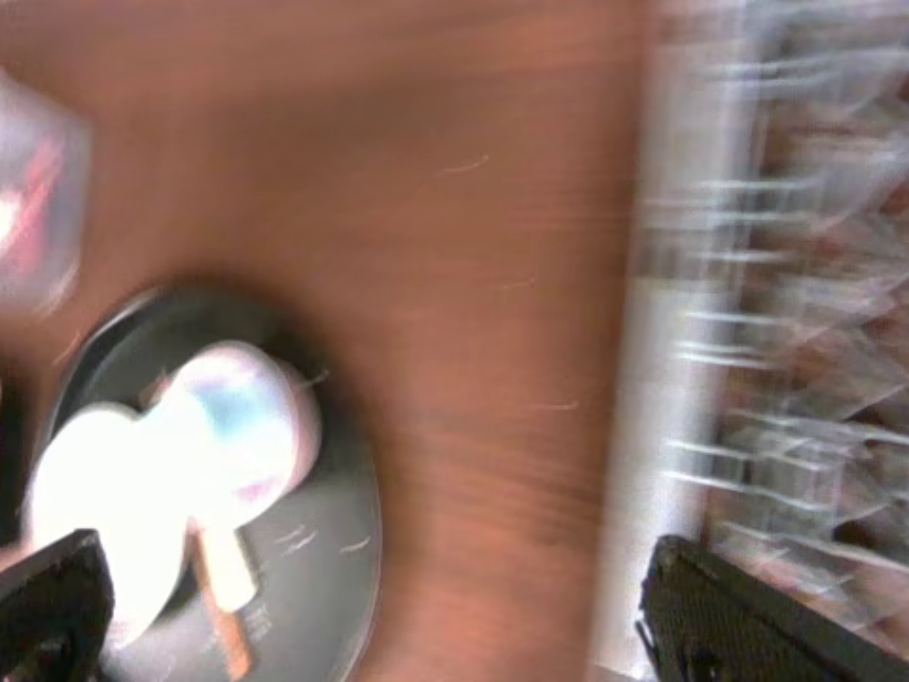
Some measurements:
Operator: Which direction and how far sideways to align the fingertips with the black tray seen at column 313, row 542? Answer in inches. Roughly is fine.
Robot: left: 2 in
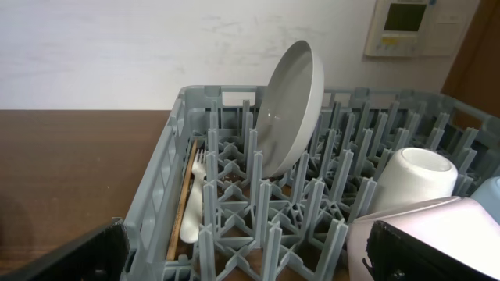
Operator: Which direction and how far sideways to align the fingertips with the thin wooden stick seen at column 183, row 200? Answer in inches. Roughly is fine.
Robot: left: 3 in
